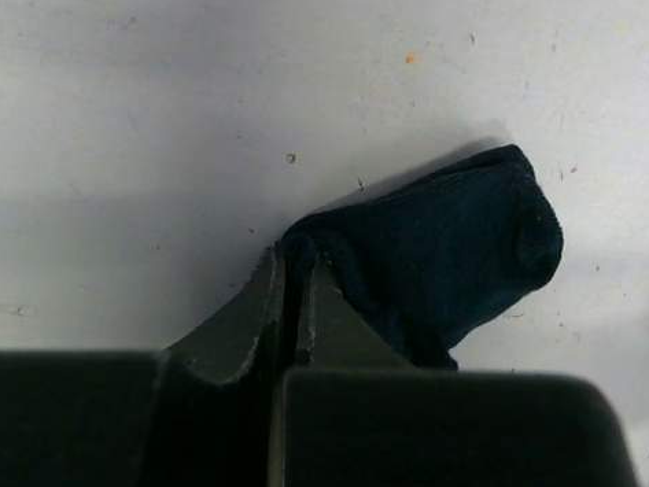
<question>The sock at column 430, row 259 - right of the hand or not?
a. No
b. Yes</question>
<answer>b. Yes</answer>
<question>Looking at this photo, what's the depth of the sock at column 430, row 259?
a. 42 mm
b. 83 mm
c. 165 mm</question>
<answer>c. 165 mm</answer>
